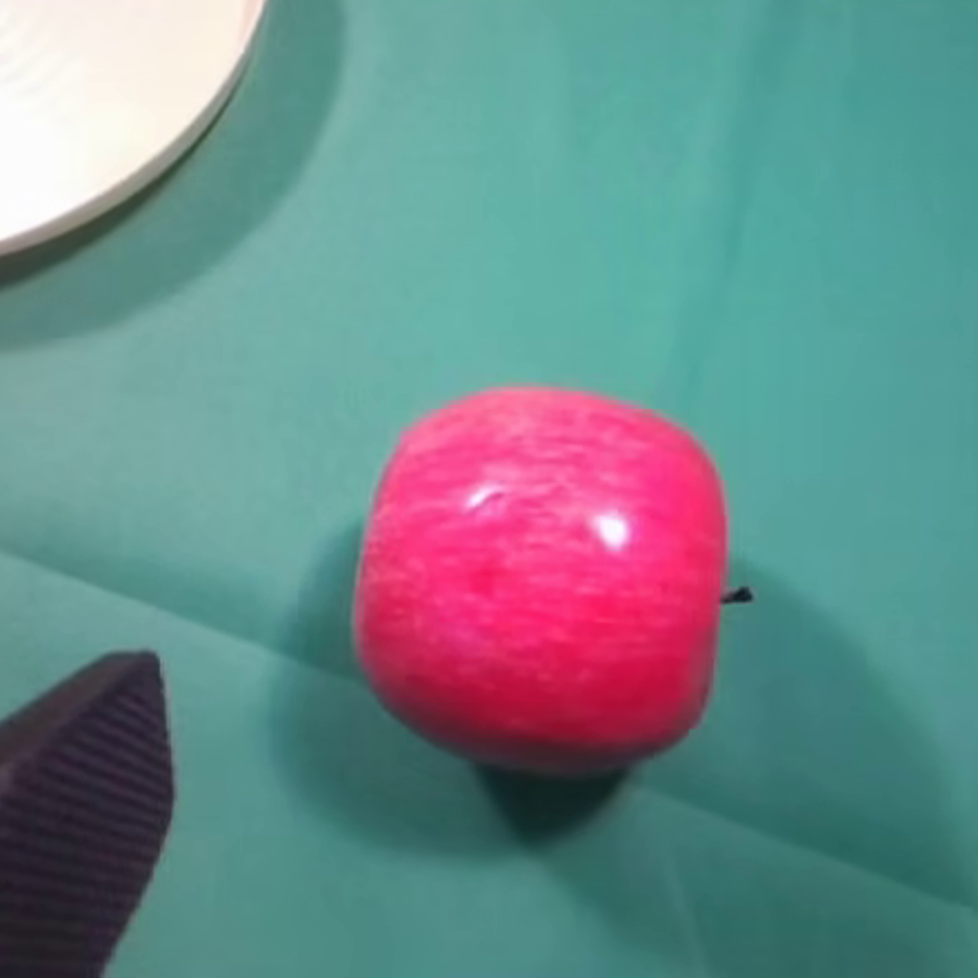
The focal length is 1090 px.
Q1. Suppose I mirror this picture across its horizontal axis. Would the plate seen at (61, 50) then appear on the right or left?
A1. left

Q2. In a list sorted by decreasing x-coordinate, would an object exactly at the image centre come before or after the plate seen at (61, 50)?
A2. before

